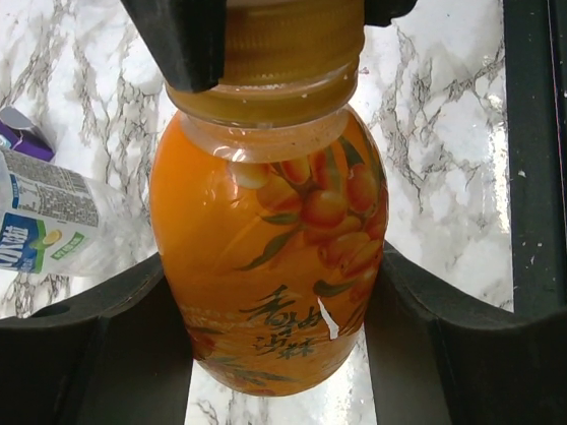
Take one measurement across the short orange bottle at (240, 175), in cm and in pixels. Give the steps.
Actual span ~ 5.3 cm
Edge pixels: (150, 175), (384, 175)
Span in pixels = 384 - 150 = 234 px
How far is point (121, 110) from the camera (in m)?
0.389
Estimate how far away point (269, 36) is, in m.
0.060
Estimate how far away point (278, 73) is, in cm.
6.4
